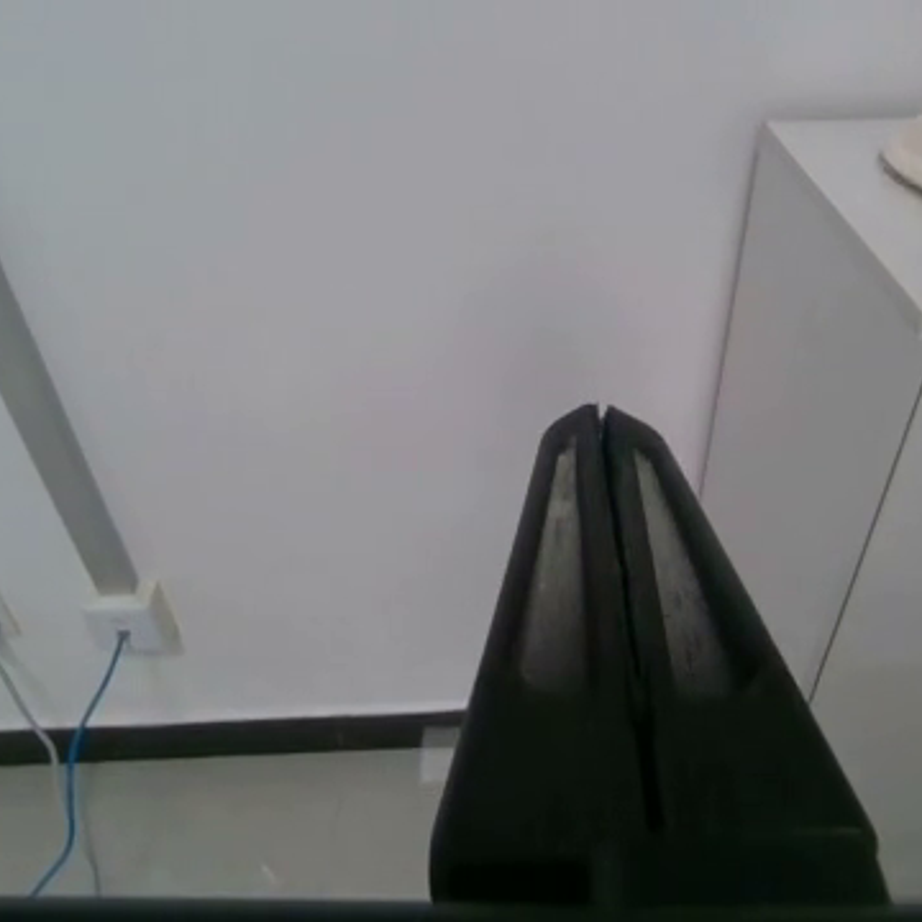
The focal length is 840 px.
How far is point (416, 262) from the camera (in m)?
0.532
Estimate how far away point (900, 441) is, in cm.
34.4
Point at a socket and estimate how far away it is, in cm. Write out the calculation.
Location: (121, 613)
Edge pixels: (93, 640), (169, 615)
Size in pixels = √((169 − 93)² + (640 − 615)²) = 80 px
True size ≈ 6.9 cm
Distance = focal length × true size ÷ size in pixels = 840 × 6.9 ÷ 80 = 72.5 cm
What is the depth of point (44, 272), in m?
0.517
